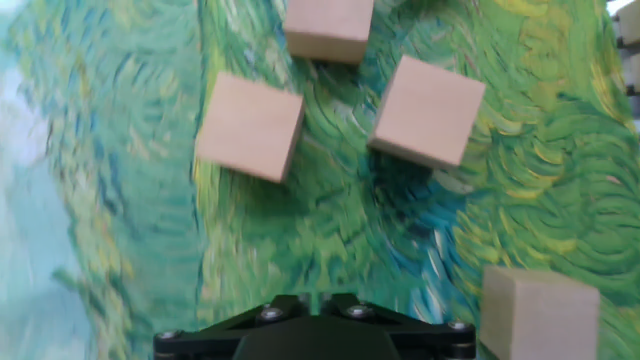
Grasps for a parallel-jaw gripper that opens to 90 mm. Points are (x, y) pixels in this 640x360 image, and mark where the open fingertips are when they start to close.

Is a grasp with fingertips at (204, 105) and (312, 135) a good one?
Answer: Yes

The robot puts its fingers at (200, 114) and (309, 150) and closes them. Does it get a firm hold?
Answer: Yes

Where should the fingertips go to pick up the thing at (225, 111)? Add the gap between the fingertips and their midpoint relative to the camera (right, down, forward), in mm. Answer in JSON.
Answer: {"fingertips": [[201, 117], [308, 147]], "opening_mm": 82, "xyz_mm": [-50, -32, 334]}

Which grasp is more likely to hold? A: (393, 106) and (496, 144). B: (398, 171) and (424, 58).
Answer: B

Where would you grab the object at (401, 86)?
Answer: [[368, 99], [472, 136]]

